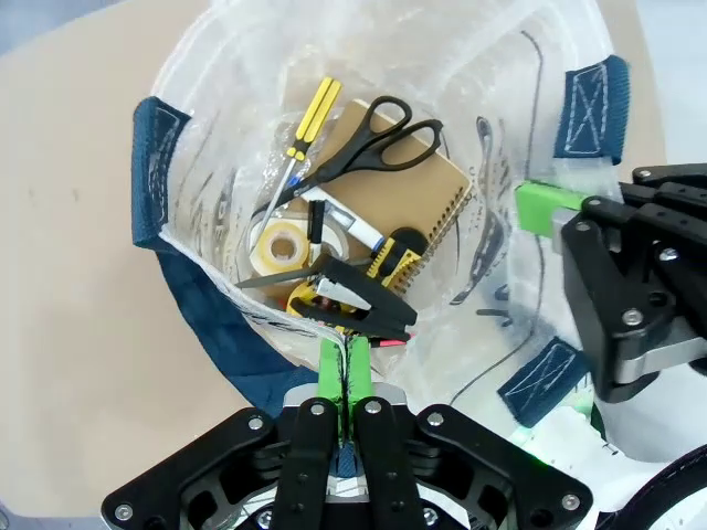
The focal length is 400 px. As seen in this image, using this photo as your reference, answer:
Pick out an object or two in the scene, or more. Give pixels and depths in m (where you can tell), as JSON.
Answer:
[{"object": "tape roll", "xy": [278, 244], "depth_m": 0.377}, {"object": "brown spiral notebook", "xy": [425, 204], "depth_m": 0.368}, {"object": "yellow-handled screwdriver", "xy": [309, 116]}]

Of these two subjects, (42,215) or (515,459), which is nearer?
(515,459)

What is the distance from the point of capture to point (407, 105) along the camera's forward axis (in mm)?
350

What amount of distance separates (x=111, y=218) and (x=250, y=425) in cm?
34.5

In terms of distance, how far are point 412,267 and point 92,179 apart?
33.7 cm

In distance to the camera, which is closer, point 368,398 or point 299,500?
point 299,500

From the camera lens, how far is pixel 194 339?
399mm

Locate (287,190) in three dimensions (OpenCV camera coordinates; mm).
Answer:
(-61, -74, 365)

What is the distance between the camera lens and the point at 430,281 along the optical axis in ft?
1.350

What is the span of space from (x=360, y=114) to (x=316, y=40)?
8.6 centimetres

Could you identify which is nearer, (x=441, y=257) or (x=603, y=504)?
(x=441, y=257)

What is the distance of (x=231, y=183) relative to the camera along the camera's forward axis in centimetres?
35.4

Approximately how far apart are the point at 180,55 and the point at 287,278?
0.818 ft

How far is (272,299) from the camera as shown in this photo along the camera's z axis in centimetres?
38.3

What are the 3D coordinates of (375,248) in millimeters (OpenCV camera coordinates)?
(21, -20, 372)

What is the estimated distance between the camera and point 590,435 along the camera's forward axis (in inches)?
24.65

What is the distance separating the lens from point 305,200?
0.368 meters

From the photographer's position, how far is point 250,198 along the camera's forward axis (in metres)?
0.366
